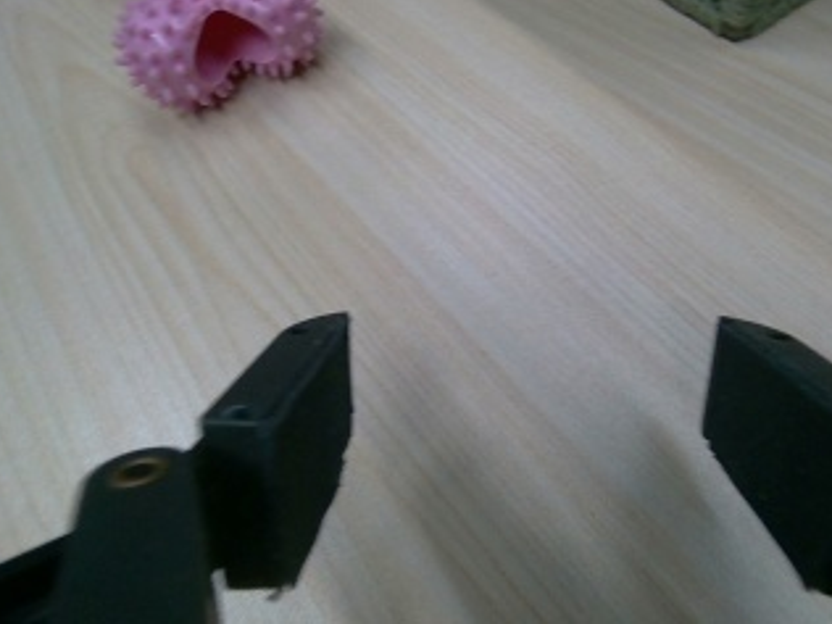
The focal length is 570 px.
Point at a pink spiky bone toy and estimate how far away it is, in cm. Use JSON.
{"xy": [196, 38], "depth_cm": 15.3}
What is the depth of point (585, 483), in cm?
11.7
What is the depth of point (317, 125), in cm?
17.0
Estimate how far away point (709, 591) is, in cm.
10.7
